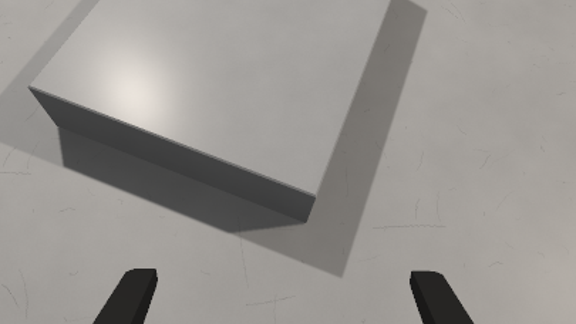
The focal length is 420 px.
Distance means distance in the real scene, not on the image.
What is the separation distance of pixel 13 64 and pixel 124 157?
0.302 ft

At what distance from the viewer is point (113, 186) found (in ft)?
0.692

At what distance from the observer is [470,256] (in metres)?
0.211

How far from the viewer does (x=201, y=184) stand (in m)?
0.216

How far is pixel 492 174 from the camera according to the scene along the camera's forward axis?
0.769ft

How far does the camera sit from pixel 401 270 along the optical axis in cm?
20.4

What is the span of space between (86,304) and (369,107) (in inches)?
7.05

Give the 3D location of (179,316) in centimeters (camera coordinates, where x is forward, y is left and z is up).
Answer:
(18.5, 4.9, -7.0)

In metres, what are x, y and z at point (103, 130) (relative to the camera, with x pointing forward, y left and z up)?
(0.204, 0.090, 0.015)

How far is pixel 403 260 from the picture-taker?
0.207m

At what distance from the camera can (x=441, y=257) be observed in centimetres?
20.9

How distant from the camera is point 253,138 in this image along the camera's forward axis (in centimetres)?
19.1

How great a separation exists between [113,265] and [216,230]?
5.0 centimetres

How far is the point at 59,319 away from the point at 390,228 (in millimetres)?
160

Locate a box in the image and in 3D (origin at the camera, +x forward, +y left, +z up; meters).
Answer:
[231, 53], at (0.212, 0.029, 0.054)
